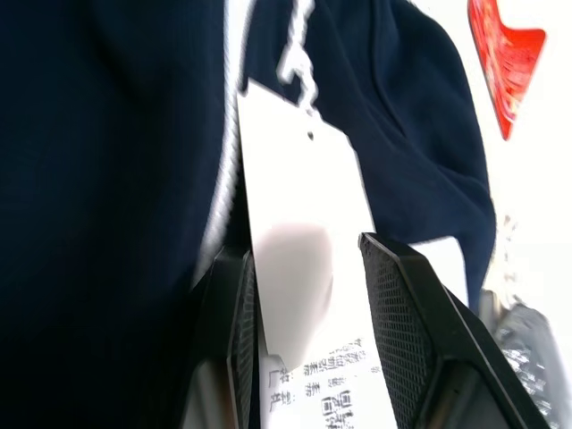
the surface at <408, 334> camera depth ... 6.6 cm.
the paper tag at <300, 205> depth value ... 10.4 cm.
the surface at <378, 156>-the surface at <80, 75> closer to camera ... The surface at <80, 75>.
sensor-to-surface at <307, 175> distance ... 11.0 cm.
